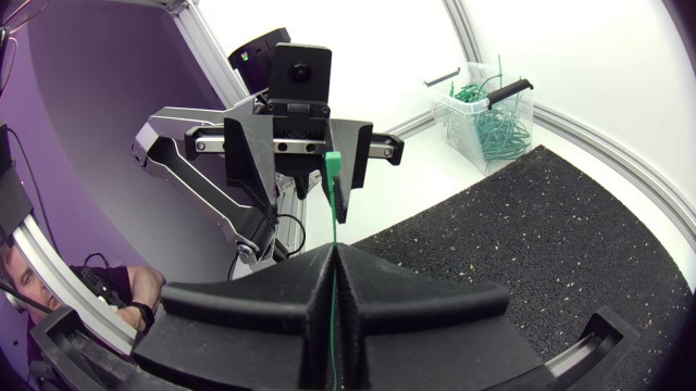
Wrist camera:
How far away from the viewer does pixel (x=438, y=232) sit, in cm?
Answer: 39.4
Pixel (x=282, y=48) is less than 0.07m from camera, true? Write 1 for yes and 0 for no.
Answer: 0
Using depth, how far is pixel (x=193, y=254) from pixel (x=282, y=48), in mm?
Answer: 1687
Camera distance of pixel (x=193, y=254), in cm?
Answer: 142.9
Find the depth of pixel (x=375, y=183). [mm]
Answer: 636
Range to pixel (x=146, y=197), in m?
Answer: 1.226
